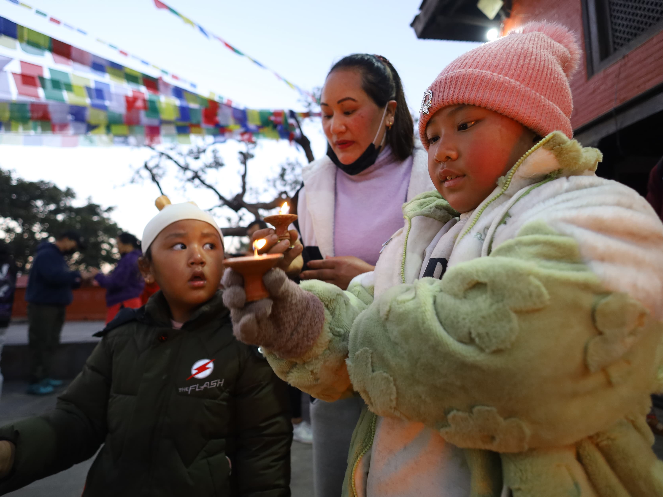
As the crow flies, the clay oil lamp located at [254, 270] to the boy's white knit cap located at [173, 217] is 69.4 centimeters.
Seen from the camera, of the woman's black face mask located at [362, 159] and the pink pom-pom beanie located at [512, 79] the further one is the woman's black face mask.
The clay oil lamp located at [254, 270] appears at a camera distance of 56.0 centimeters.
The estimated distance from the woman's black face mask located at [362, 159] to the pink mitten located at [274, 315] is 53.4 centimeters.
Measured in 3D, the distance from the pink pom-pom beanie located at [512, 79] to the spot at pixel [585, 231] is 26.0 centimeters.
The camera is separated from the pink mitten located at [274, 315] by 62.9 centimeters.
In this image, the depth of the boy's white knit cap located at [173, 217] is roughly 118.6 centimeters.
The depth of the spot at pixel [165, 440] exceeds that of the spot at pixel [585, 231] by 46.9 centimeters.
